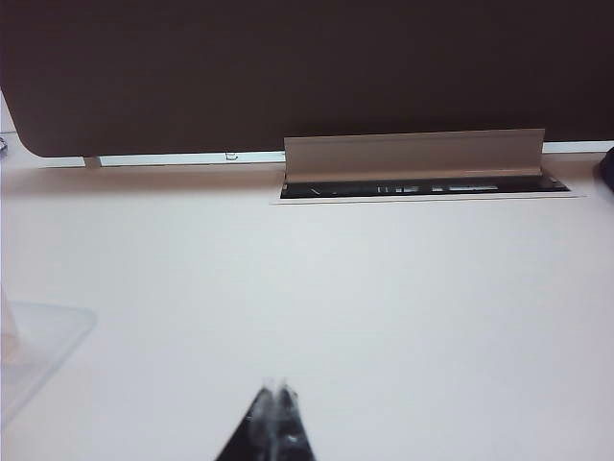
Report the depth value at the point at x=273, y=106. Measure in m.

0.608

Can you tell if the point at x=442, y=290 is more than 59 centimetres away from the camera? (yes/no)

no

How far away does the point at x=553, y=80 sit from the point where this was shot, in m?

0.572

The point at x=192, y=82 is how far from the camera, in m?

0.596

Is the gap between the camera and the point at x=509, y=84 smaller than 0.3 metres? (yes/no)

no

